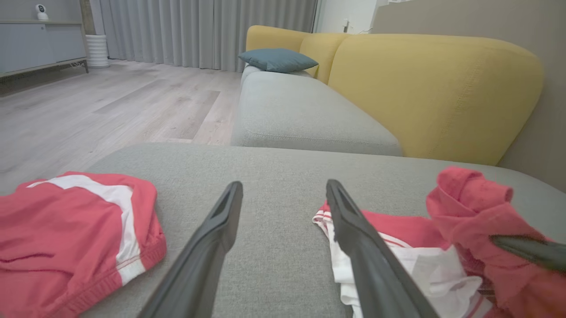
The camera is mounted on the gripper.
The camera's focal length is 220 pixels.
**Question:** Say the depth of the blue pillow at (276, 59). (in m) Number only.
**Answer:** 1.58

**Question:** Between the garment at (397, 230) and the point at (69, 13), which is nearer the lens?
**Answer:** garment at (397, 230)

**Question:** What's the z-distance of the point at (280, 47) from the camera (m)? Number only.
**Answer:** 2.58

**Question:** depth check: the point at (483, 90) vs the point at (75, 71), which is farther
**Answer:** point at (75, 71)

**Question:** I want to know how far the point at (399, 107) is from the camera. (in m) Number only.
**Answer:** 0.80

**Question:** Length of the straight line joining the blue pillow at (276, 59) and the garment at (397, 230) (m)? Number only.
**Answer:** 1.60

